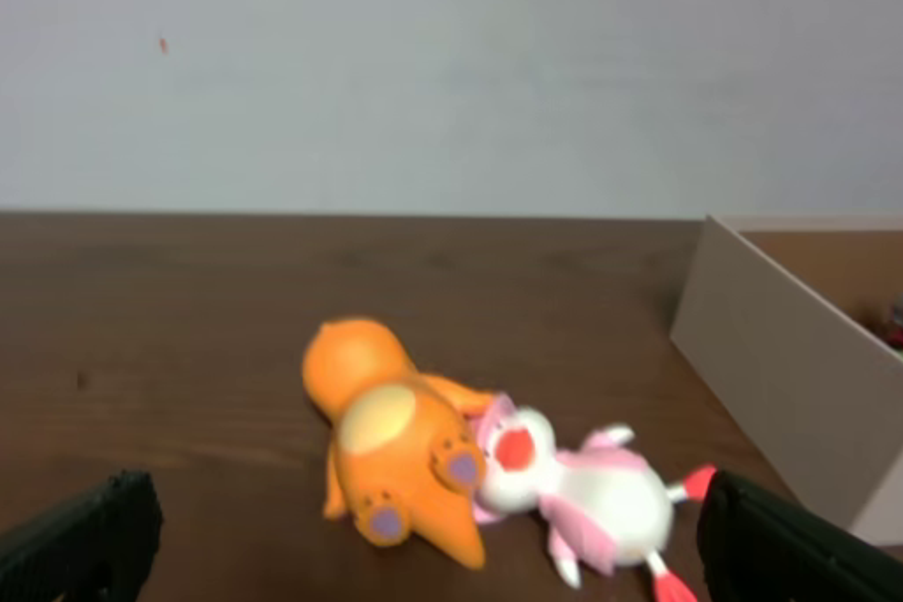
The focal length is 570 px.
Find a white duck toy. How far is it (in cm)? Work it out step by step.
Pixel: (601, 495)
Endpoints: (565, 579), (612, 426)
Size in pixels = sqrt((612 - 565)**2 + (579 - 426)**2) = 160 px
True size ~ 7.6 cm
Distance = focal length * true size / size in pixels = 570 * 7.6 / 160 = 27.1 cm
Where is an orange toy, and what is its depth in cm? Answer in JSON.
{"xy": [405, 469], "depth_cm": 24.5}
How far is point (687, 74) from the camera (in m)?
0.553
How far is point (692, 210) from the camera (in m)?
0.633
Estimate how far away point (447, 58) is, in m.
0.535
